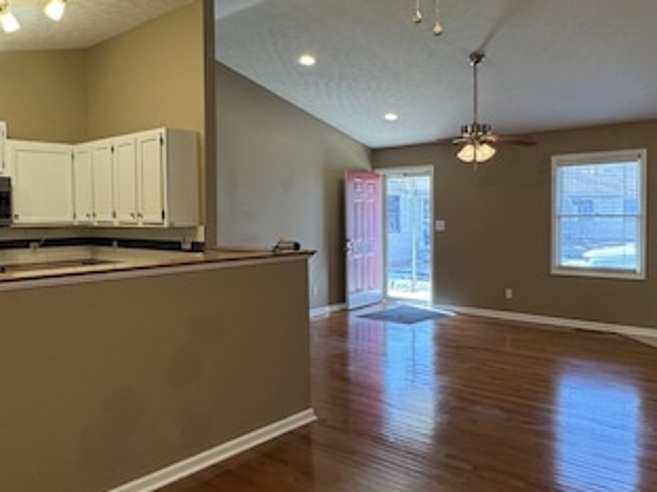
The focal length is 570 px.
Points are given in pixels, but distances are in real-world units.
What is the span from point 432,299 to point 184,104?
554 centimetres

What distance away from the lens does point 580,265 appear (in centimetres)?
740

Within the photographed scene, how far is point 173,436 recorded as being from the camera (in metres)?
3.13

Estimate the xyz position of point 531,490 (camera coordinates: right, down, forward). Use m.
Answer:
(1.05, 1.28, 3.08)

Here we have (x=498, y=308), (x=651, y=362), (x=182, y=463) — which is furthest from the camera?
(x=498, y=308)

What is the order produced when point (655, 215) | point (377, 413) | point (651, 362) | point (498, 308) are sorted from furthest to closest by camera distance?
point (498, 308), point (655, 215), point (651, 362), point (377, 413)

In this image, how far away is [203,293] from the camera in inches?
129

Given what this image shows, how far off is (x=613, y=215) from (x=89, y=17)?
20.4 ft

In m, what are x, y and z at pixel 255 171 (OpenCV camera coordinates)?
(-0.93, -0.94, 7.08)

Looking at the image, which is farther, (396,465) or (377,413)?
(377,413)

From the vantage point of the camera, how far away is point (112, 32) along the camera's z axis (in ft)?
15.4

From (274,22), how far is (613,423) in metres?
4.27

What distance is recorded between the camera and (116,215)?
15.0 feet

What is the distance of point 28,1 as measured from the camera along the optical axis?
11.7ft

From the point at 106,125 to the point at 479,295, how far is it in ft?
18.2

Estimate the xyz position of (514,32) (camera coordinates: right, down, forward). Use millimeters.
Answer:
(1613, -1873, 5055)

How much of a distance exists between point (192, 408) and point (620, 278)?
578cm

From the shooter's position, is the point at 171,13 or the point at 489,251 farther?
the point at 489,251

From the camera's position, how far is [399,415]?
4.18 meters

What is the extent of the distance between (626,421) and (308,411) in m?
2.22

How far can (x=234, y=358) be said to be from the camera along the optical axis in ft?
11.4

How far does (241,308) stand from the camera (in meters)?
3.50

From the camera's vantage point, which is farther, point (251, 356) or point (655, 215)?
point (655, 215)
